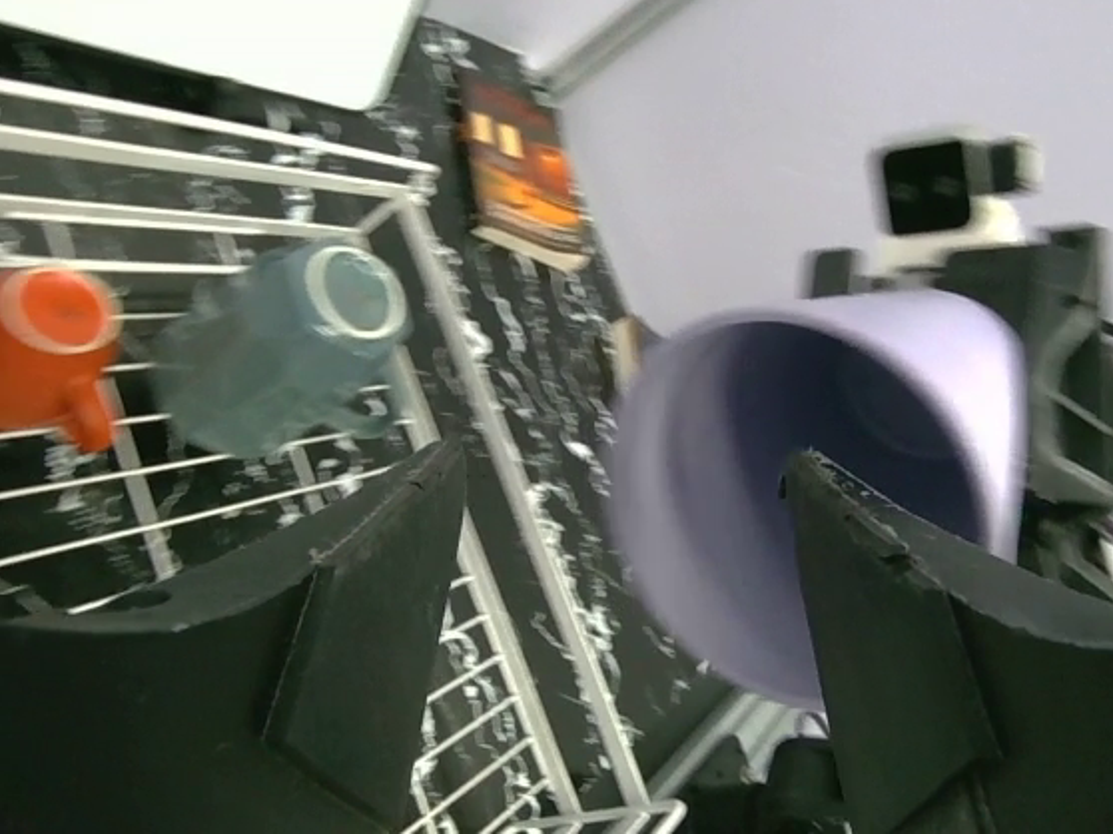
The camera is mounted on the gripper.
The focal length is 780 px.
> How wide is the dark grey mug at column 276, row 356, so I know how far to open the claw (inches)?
5.0 in.
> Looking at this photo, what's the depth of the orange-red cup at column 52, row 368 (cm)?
30.1 cm.
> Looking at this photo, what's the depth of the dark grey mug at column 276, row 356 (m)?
0.339 m.
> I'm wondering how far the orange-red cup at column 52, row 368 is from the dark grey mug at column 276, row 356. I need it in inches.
3.2 in.
